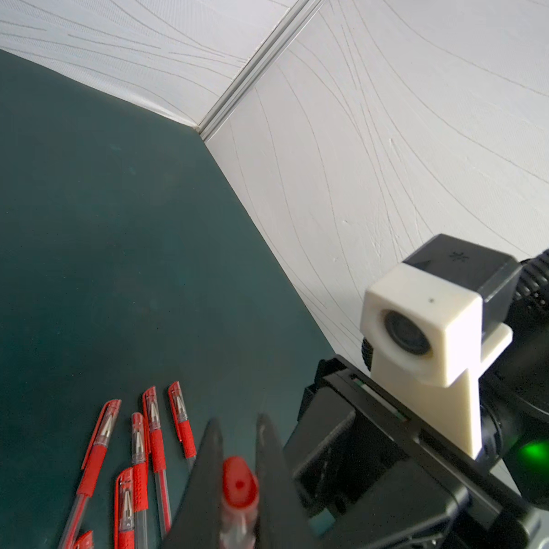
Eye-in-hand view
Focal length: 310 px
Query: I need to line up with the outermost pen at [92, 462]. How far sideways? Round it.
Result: Should be 0.10 metres left.
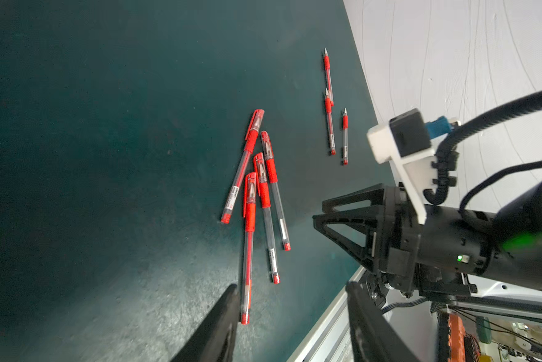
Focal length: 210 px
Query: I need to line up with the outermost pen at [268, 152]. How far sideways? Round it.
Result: Should be 0.03 metres left.
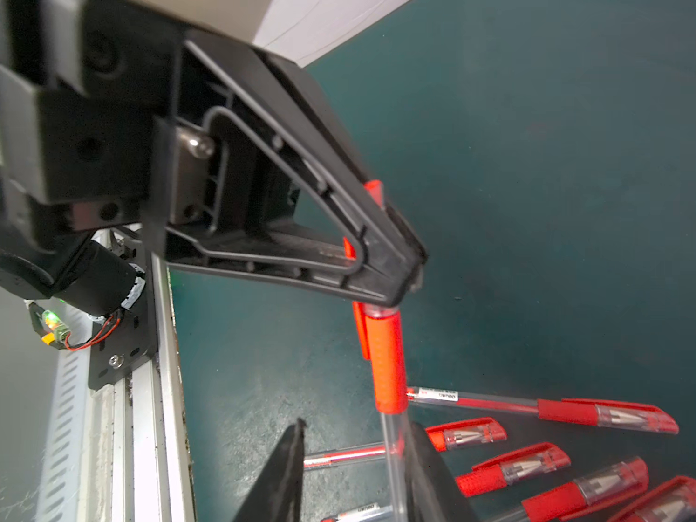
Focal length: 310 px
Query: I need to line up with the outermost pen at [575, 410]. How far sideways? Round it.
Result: Should be 0.14 metres right.
